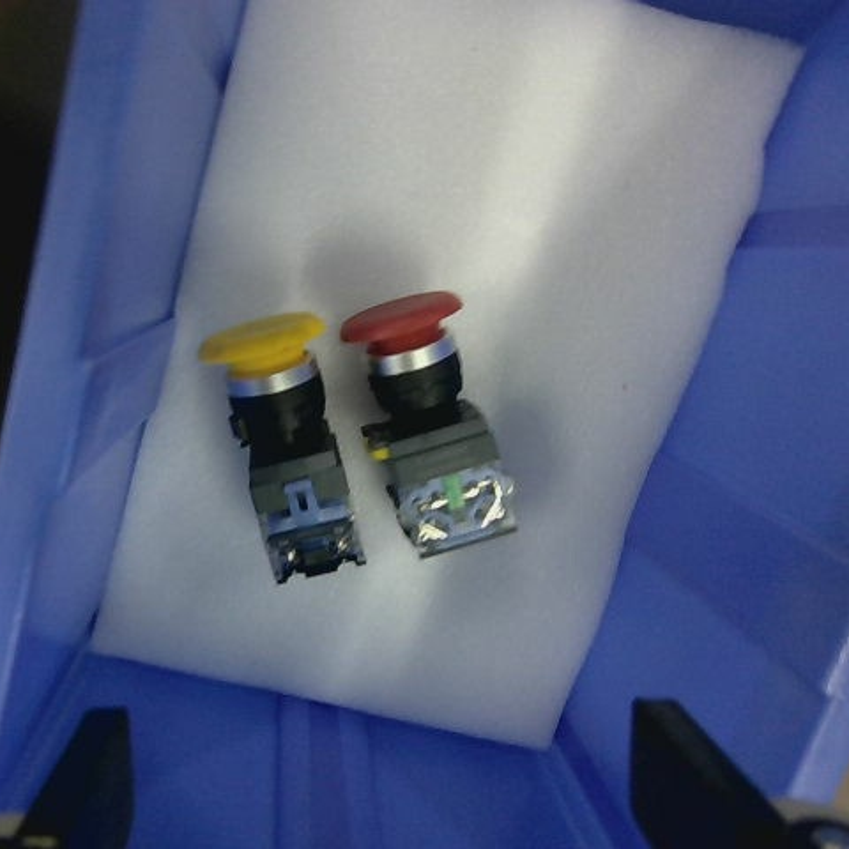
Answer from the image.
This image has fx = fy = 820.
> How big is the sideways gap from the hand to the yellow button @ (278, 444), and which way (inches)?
left: 0.9in
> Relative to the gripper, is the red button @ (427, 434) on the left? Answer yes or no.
no
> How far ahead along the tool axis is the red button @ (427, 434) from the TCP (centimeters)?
9.6cm
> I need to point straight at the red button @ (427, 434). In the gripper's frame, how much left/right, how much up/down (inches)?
right: 0.9in; up: 1.7in
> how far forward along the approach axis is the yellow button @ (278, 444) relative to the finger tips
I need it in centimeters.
9.5cm
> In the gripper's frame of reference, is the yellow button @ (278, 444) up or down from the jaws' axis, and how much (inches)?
up: 1.6in
